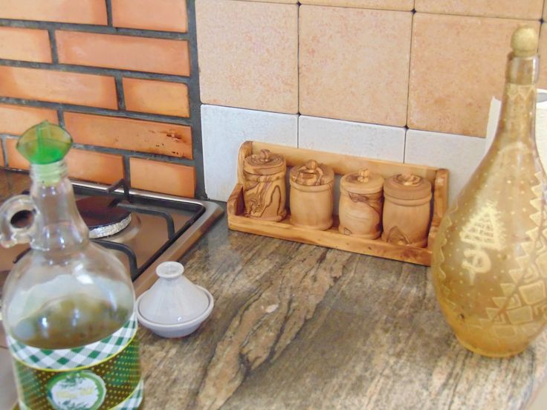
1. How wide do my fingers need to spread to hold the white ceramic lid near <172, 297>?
~0.08 meters
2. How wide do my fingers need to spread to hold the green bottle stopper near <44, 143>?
~0.04 meters
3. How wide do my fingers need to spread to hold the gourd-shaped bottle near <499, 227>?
~0.11 meters
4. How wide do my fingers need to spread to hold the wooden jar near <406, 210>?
~0.06 meters
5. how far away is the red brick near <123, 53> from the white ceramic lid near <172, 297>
~0.45 meters
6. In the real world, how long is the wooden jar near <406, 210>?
~0.09 meters
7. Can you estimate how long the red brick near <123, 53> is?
~0.19 meters
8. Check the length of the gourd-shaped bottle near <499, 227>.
~0.35 meters
